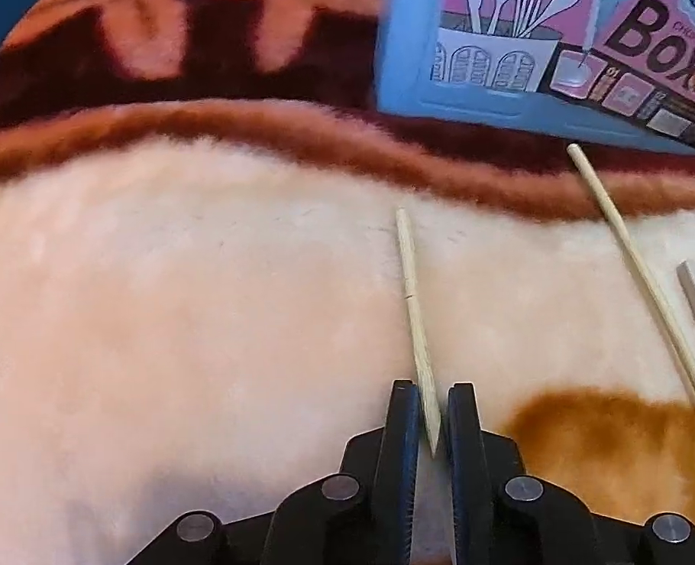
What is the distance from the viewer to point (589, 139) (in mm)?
174

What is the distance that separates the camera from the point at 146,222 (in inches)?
5.50

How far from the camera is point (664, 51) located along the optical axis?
0.131 metres

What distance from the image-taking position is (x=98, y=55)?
18.1 cm

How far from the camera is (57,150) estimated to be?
5.97 inches

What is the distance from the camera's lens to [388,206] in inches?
5.79

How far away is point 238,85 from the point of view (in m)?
0.176

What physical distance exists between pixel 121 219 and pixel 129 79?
0.078 m

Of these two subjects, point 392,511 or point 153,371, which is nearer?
point 392,511

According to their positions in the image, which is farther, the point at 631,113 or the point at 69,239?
the point at 631,113

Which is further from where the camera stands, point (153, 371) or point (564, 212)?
point (564, 212)

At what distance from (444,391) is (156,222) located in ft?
0.329

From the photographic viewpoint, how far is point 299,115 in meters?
0.163

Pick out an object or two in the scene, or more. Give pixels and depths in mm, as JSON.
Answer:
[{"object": "pale wooden chopstick", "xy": [415, 301], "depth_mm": 133}, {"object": "blue utensil box", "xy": [525, 3], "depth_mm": 125}]

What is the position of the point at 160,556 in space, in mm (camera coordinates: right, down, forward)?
(-33, 44, 64)

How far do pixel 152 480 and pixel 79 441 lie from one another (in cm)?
2.5

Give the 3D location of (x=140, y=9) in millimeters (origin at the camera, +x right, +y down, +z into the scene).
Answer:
(-111, -134, 194)

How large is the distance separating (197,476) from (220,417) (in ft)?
0.056
